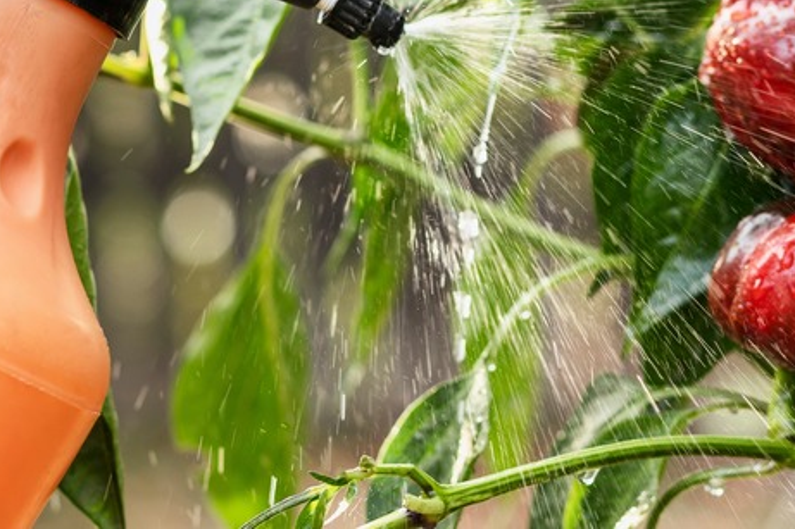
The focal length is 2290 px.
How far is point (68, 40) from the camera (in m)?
0.499
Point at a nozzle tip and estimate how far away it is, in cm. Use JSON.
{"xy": [361, 11], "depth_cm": 52.2}
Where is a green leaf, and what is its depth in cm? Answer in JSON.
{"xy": [247, 374], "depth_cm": 74.4}
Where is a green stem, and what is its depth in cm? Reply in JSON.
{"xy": [378, 159], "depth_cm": 67.8}
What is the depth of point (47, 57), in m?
0.496
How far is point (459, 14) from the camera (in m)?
0.633
